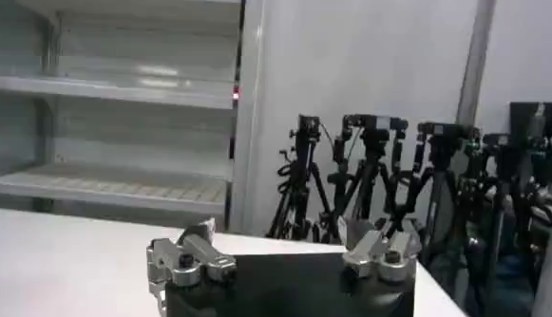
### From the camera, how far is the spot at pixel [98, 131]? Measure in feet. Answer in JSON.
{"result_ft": 4.7}

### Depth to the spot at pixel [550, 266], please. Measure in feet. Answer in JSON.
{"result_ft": 3.7}

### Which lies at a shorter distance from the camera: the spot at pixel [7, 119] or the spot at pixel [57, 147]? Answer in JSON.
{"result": "spot at pixel [7, 119]"}

